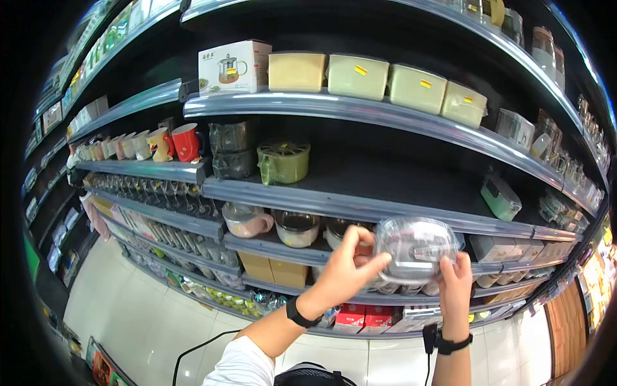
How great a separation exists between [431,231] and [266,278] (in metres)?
0.74

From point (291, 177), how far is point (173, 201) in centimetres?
61.1

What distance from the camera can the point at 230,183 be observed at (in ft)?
1.63

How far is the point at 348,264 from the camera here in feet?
0.94

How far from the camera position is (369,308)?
1109 mm

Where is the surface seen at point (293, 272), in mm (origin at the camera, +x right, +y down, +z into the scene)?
(-125, 286, 749)

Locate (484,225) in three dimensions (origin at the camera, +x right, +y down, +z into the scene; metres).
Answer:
(0.511, 0.077, 0.475)

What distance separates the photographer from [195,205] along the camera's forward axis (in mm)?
699

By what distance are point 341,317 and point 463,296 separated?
1005mm

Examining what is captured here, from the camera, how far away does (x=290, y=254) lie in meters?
0.64

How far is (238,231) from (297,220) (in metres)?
0.20

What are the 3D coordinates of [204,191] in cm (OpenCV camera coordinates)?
(-35.5, -2.7, 50.9)

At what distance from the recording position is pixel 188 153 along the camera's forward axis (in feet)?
1.59

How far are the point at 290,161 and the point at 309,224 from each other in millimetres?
251

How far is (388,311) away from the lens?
108.4 centimetres

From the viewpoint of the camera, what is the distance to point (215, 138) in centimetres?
42.1

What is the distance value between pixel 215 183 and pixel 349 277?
0.45m

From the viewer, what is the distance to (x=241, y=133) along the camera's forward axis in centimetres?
47.2
